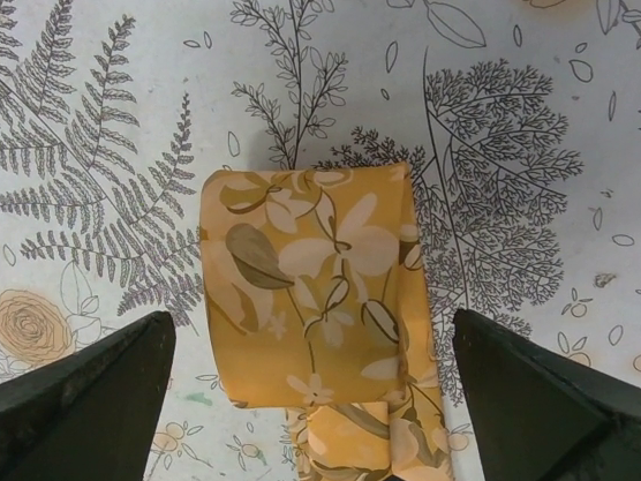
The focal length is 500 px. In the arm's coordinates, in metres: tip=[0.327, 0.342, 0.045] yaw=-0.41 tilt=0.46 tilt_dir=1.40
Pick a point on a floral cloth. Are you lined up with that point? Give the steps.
Floral cloth: at (311, 252)
Where the gripper would land: (312, 318)
Gap right in the image ≈ 0.002 m
Gap up in the image ≈ 0.026 m
Image right, in the arm's axes = (cos(yaw), sin(yaw)) = (cos(-0.41), sin(-0.41)) = (0.917, -0.399)
Image up, in the arm's axes = (-sin(yaw), cos(yaw)) = (0.399, 0.917)
Move = gap right * image right + gap up * image up = 0.002 * (0.917, -0.399) + 0.026 * (0.399, 0.917) = (0.012, 0.023) m
New position = tip + move = (0.327, 0.342) + (0.012, 0.023) = (0.339, 0.365) m
Distance to move = sqrt(0.012^2 + 0.023^2) = 0.026 m
Lined up (within 0.02 m)? 0.026 >= 0.02, so no
